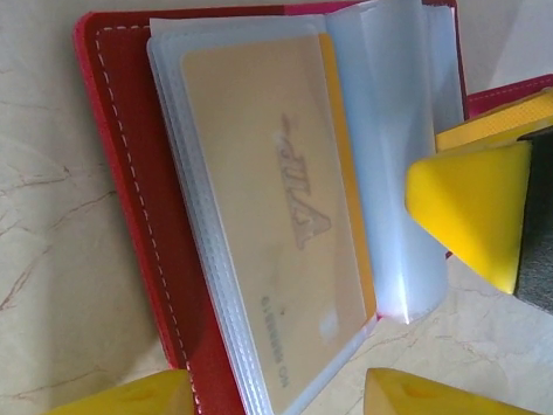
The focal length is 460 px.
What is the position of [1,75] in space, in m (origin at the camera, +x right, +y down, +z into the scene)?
(-0.046, -0.022, 0.077)

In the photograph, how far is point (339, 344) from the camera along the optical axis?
128mm

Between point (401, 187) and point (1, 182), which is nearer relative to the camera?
point (1, 182)

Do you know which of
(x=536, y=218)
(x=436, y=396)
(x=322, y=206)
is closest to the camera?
(x=436, y=396)

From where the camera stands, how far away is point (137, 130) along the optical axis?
0.09m

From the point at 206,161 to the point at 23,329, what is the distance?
4.5 cm

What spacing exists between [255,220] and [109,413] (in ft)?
0.16

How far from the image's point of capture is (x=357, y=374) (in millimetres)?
156

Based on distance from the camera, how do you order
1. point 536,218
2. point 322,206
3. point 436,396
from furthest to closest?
point 322,206 > point 536,218 > point 436,396

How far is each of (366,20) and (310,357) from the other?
0.297 ft

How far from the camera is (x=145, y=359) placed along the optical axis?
0.321 ft

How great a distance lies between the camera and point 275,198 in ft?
0.35

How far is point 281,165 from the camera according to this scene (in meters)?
0.11

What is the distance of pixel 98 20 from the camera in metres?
0.08

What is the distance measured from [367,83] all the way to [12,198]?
0.09 meters

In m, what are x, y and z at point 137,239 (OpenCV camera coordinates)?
(-0.027, 0.006, 0.089)

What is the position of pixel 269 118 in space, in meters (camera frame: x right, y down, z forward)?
(-0.002, -0.020, 0.105)

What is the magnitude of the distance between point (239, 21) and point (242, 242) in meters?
0.05

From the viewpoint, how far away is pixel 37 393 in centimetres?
8.2

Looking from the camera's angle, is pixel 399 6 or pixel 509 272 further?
pixel 399 6

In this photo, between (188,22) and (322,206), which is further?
(322,206)

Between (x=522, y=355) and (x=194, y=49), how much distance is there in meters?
0.29

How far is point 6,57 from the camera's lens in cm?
7.7
